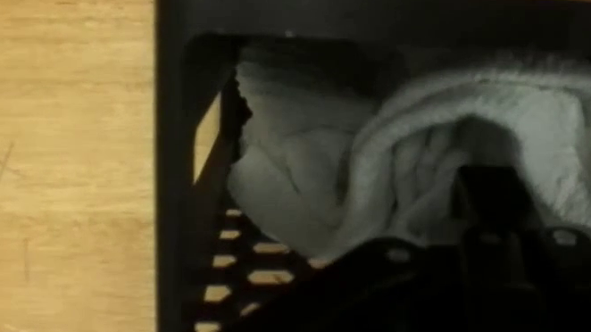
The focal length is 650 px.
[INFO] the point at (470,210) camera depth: 139 millimeters
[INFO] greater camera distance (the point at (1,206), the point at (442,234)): the point at (1,206)
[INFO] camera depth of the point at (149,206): 265 millimeters
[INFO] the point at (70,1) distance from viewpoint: 247 millimeters
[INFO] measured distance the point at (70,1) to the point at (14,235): 92 millimeters
